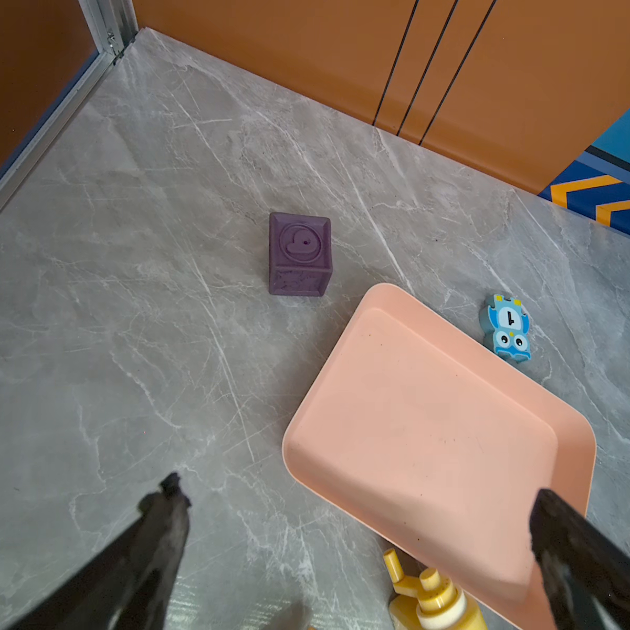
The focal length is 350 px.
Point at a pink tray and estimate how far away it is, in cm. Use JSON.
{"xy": [428, 438], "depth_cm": 34.1}
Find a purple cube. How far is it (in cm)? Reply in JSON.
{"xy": [298, 234], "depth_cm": 32.0}
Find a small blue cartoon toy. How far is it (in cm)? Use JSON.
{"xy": [501, 318], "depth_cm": 39.5}
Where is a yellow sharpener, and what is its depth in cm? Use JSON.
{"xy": [431, 605], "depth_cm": 23.0}
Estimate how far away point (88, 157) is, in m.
0.345
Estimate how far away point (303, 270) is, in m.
0.314
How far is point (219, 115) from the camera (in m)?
0.407
